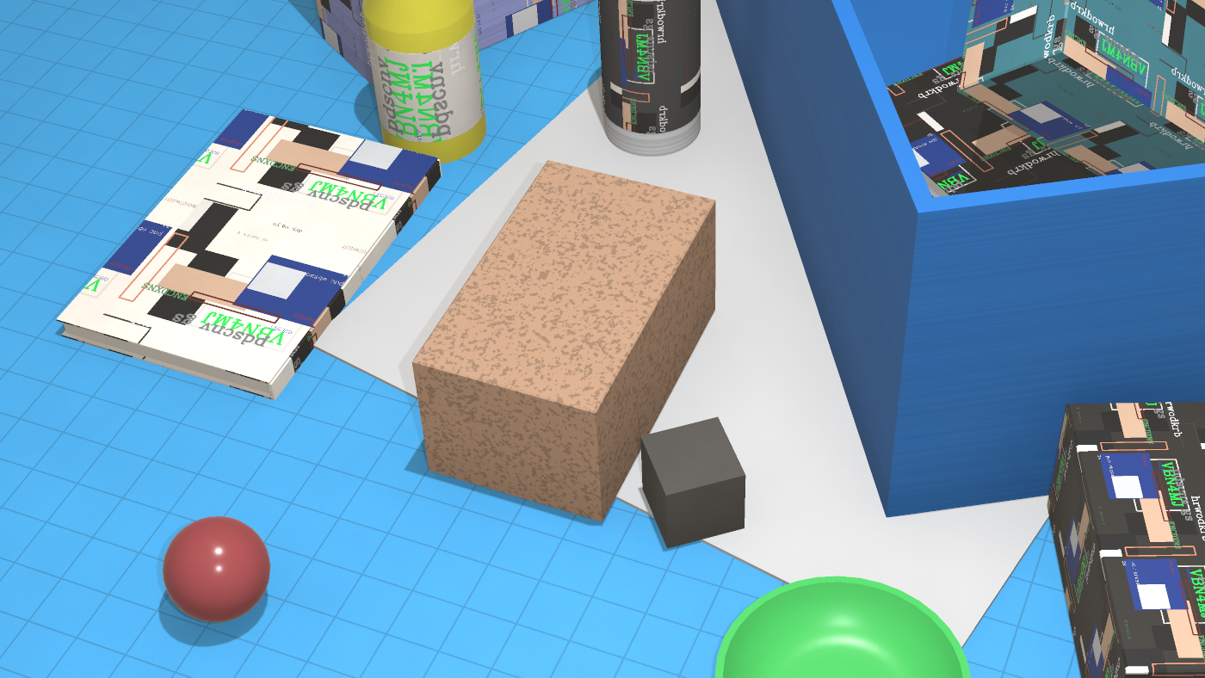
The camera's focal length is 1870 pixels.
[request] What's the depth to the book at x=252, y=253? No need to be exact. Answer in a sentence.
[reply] The estimated depth of the book at x=252, y=253 from the camera is 91 cm.
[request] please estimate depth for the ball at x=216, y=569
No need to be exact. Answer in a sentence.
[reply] The depth of the ball at x=216, y=569 is 74 cm.
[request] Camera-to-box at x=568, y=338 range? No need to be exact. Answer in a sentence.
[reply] In this image, the depth of the box at x=568, y=338 is roughly 78 cm.
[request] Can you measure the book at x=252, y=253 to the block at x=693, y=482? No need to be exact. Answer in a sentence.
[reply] The segment joining the book at x=252, y=253 and the block at x=693, y=482 has a length of 27 cm.
